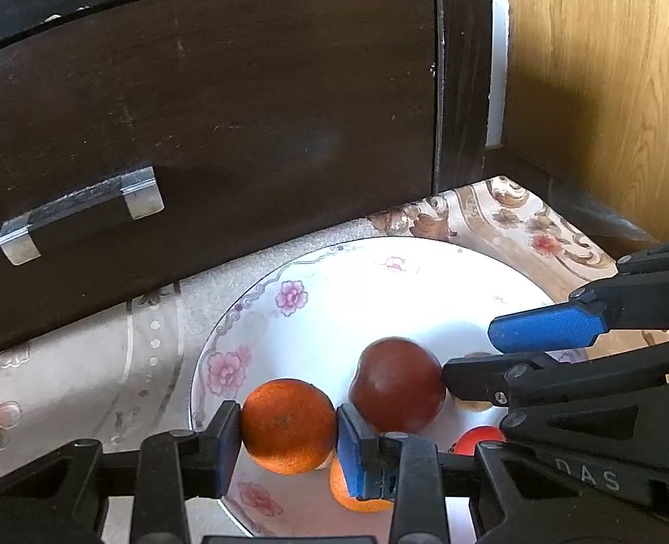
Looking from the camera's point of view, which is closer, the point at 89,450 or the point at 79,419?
the point at 89,450

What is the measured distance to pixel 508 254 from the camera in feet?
0.951

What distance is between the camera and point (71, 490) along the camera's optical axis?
6.5 centimetres

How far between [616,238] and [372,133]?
61.8cm

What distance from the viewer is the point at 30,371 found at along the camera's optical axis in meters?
0.219

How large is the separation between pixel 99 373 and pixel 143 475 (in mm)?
179

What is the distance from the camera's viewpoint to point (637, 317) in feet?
0.452

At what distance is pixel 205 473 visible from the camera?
9.5 centimetres

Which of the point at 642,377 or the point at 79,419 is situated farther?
the point at 79,419

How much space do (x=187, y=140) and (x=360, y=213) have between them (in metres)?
0.127

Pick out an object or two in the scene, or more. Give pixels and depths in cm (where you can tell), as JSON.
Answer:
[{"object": "white flowered plate", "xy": [345, 289], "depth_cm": 24.9}, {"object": "orange", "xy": [286, 426], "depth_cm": 13.4}, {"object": "wooden panel", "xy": [631, 63], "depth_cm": 51.7}, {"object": "metal handle", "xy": [80, 215], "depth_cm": 19.5}, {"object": "dark red fruit", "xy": [395, 385], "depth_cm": 17.1}, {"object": "small red tomato", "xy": [479, 438]}]

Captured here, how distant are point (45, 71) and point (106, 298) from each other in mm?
141

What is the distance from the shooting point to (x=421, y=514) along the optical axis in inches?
2.62

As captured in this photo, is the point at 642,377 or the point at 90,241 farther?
the point at 90,241

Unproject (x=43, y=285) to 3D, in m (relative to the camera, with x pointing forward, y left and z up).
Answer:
(0.220, 0.170, -0.005)

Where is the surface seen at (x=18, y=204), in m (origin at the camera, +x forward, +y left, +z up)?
(0.190, 0.165, 0.040)

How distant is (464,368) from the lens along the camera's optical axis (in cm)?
16.5

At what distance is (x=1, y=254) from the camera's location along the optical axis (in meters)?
0.197
